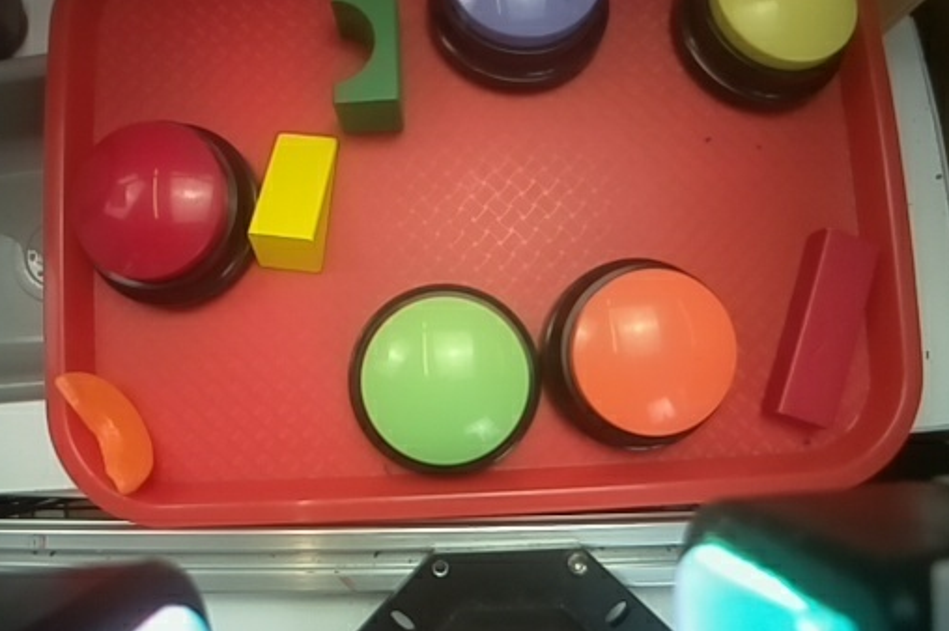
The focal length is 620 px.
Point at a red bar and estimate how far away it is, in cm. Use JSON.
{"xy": [822, 325], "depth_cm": 32.3}
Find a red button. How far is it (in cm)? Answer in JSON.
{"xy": [157, 206], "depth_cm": 29.6}
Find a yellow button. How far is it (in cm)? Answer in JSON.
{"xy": [778, 6], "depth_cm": 30.3}
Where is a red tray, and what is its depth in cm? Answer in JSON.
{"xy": [484, 480], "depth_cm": 32.0}
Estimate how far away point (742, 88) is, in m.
0.33
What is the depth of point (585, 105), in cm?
33.7
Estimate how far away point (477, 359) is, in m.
0.29
